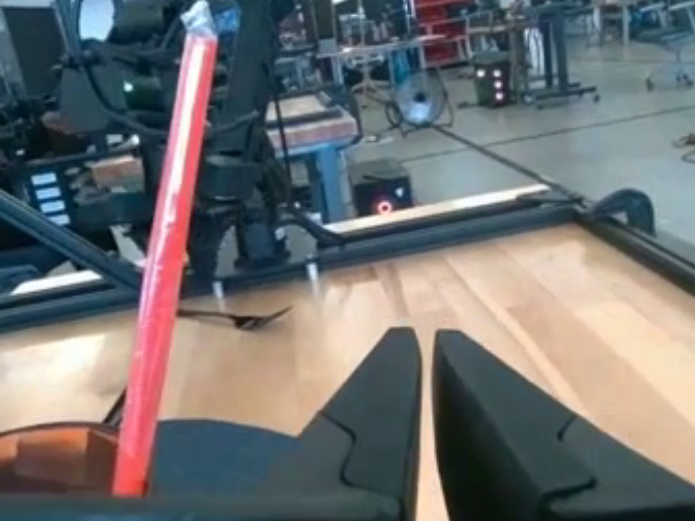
[INFO] the surface at [25, 174] vs the surface at [129, 32] nearer: surface at [129, 32]
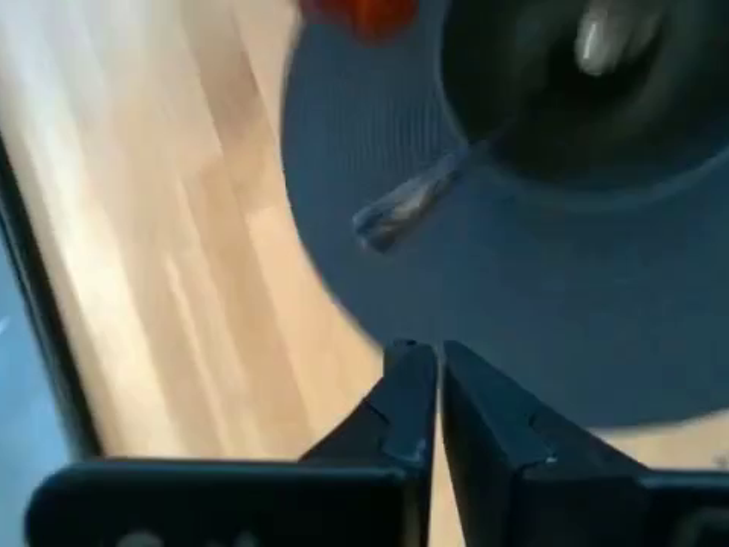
[INFO] the surface at [131, 183] vs the silver spoon at pixel [410, 204] nearer: silver spoon at pixel [410, 204]
